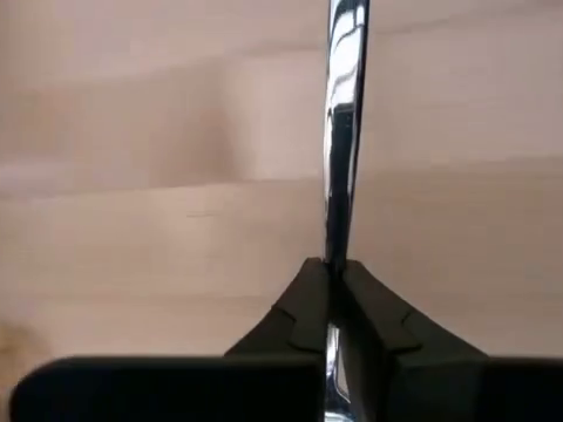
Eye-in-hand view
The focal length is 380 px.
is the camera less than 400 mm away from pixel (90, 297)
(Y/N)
Y
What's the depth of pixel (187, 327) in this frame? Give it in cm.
around 17.8 cm
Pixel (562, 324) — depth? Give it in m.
around 0.130 m
